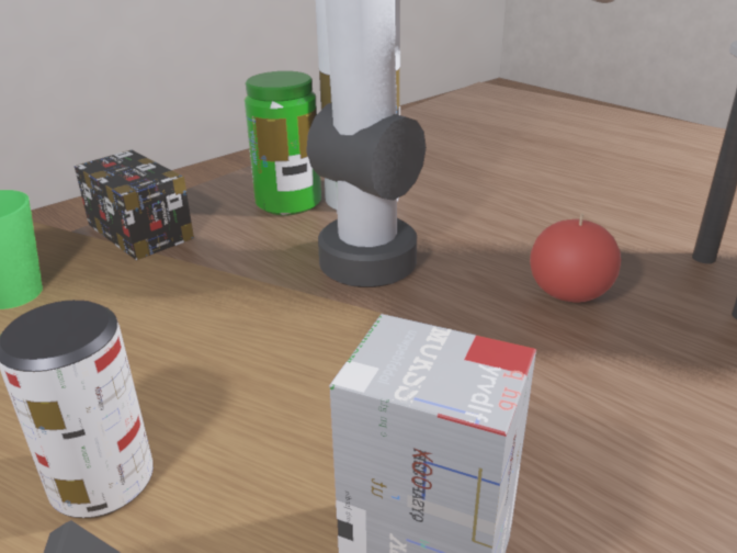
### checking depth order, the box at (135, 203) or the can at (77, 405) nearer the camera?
Between the box at (135, 203) and the can at (77, 405), the lens is nearest to the can.

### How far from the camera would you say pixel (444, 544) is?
The camera is separated from pixel (444, 544) by 0.325 m.

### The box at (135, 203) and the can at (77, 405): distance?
Measured in 3D, the distance from the box at (135, 203) to the can at (77, 405) is 0.339 m.

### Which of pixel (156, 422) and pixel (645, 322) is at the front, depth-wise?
Out of pixel (156, 422) and pixel (645, 322), closest to the camera is pixel (156, 422).

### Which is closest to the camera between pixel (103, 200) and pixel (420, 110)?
Measured from the camera, the closer of pixel (103, 200) and pixel (420, 110) is pixel (103, 200).

